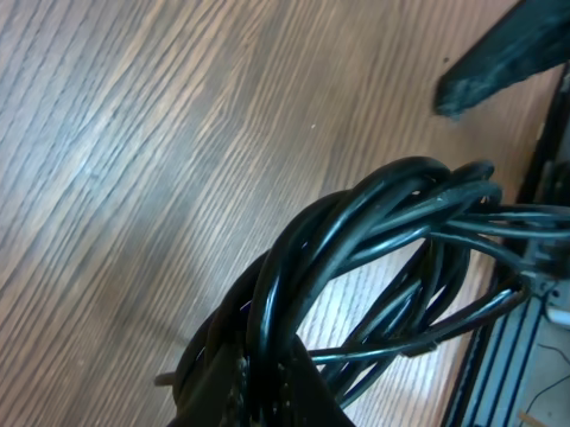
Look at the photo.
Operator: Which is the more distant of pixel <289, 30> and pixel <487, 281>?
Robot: Pixel <487, 281>.
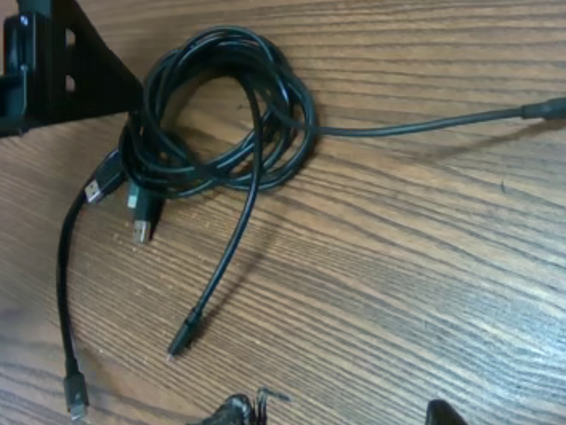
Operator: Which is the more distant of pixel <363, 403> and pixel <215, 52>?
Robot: Pixel <215, 52>.
